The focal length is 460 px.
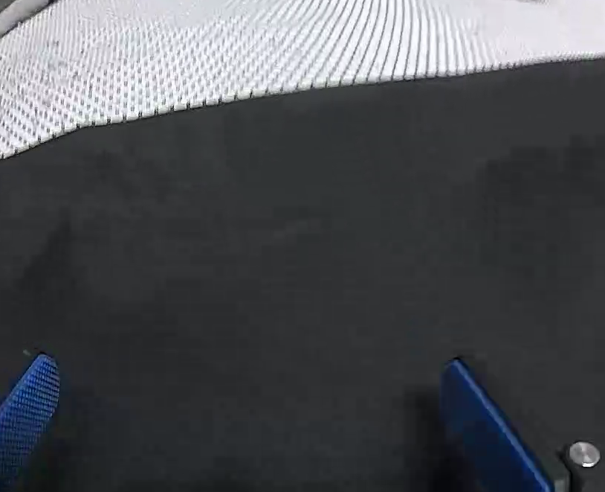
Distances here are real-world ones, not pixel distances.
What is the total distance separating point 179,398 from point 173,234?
84mm

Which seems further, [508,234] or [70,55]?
[70,55]

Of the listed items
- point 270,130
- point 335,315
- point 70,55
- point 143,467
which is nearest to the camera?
point 143,467

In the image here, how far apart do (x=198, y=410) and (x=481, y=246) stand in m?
0.142

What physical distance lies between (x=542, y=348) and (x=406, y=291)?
6.3 centimetres

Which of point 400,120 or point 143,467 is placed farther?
point 400,120

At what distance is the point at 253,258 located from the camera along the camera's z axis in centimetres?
19.9

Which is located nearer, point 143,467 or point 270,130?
point 143,467

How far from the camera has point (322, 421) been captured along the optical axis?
0.146 meters

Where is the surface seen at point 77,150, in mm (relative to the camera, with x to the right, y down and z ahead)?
(-135, -57, 250)

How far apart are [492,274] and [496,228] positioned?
30 mm

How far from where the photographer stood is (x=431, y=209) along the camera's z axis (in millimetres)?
220

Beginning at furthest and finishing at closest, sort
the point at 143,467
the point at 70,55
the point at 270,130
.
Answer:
the point at 70,55
the point at 270,130
the point at 143,467

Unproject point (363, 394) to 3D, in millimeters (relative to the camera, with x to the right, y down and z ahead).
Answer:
(22, 51, 153)

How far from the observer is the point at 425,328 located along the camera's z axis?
0.570ft

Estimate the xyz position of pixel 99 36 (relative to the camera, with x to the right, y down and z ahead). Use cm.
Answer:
(-20.5, -21.8, 40.7)

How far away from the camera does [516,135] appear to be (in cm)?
26.7

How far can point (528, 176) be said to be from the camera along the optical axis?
0.790ft

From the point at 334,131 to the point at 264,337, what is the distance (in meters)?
0.140

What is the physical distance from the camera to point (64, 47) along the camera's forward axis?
1.282ft

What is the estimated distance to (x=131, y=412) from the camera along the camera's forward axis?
0.476ft

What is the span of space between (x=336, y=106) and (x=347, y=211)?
3.68 inches

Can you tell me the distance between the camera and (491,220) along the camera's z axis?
21.6cm
